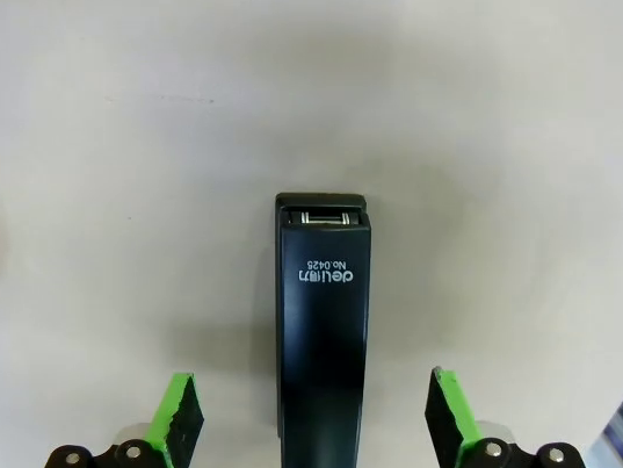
Need depth of the stapler at 321,350 from the camera. Use a full sentence.
The range from the camera to the stapler at 321,350 is 12.7 centimetres.
depth of the point at 64,394
Use a full sentence.
The depth of the point at 64,394 is 18.3 centimetres.
I want to know how far the point at 433,174 is from the camera. Use a full sentence.
Seen from the camera, the point at 433,174 lies at a depth of 15.3 centimetres.
